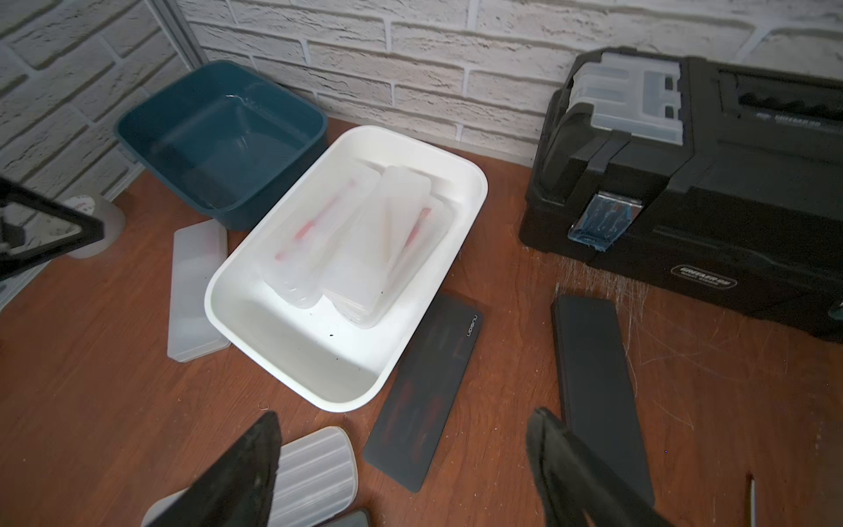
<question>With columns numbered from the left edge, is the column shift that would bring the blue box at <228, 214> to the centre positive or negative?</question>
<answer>positive</answer>
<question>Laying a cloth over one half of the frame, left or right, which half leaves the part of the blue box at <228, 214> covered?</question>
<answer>left</answer>
